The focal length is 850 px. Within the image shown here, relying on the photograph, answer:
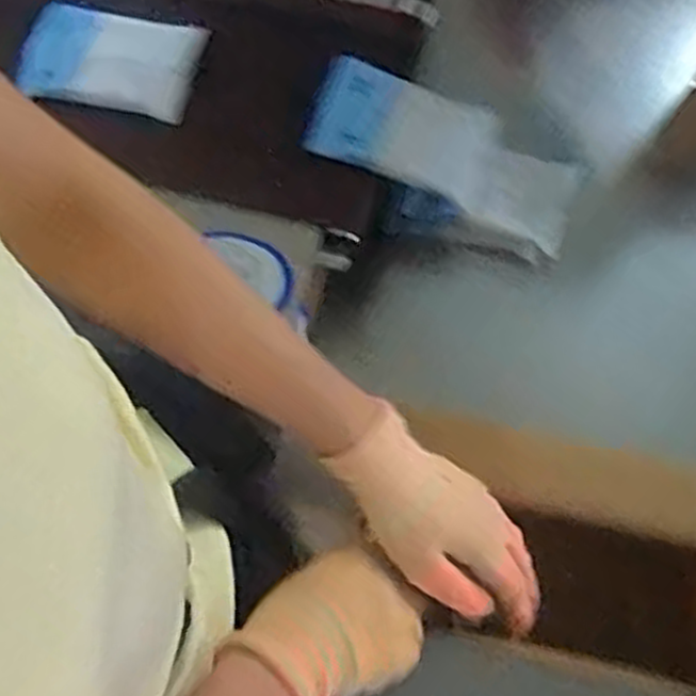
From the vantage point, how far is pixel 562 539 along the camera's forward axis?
0.534 metres

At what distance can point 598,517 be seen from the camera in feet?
1.755

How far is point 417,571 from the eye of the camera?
0.472 metres

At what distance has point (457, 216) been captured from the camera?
0.708 meters

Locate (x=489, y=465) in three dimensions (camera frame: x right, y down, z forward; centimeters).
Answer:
(9.5, 7.8, 55.9)

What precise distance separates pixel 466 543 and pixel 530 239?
31.7cm

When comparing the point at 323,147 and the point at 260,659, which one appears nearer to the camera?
the point at 260,659

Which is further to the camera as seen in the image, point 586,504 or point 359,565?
point 586,504

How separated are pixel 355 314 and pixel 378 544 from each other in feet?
1.149

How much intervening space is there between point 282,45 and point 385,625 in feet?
1.568

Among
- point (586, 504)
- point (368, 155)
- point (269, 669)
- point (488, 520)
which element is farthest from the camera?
point (368, 155)

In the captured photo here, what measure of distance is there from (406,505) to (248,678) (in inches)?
4.89

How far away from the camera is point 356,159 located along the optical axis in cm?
67.2

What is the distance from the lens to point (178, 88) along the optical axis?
0.707 meters

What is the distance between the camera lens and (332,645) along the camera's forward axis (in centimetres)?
44.4

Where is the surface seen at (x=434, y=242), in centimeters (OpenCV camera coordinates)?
(7.7, -9.3, 76.1)

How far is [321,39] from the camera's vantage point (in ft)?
2.350

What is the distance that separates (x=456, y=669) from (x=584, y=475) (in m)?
0.408

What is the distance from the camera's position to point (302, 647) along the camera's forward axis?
438mm

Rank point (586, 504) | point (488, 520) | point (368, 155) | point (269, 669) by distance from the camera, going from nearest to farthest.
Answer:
point (269, 669)
point (488, 520)
point (586, 504)
point (368, 155)

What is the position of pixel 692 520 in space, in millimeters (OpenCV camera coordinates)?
(214, 107, 513)

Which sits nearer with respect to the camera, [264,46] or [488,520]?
[488,520]

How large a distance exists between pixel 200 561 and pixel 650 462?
11.41 inches
